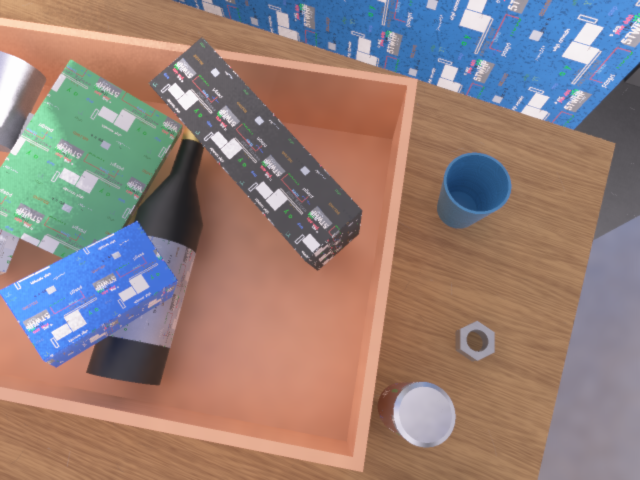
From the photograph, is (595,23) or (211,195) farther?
(595,23)

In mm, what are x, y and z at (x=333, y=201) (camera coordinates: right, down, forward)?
(12, -33, 396)

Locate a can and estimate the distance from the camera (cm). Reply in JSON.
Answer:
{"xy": [417, 412], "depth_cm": 39.7}

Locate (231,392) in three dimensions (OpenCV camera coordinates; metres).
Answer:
(-0.101, 0.173, 0.527)

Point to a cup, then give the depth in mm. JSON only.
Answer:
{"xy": [472, 189], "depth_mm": 583}

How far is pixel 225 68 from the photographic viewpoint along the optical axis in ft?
1.368

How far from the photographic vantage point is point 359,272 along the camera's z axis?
568 mm

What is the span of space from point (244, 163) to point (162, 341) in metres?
0.220

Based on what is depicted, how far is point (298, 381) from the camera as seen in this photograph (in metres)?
0.530

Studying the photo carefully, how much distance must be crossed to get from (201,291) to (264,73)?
10.56 inches

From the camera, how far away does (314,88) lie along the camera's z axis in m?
0.547

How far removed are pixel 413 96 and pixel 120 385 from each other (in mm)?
462

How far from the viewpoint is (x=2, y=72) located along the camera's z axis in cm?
51.1

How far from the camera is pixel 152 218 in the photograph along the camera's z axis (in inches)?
20.11

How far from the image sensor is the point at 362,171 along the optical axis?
1.997 ft

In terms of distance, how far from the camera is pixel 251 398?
1.724ft

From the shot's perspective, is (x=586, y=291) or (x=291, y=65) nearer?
(x=291, y=65)

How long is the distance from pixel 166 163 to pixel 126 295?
25.2cm

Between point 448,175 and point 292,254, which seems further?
point 292,254
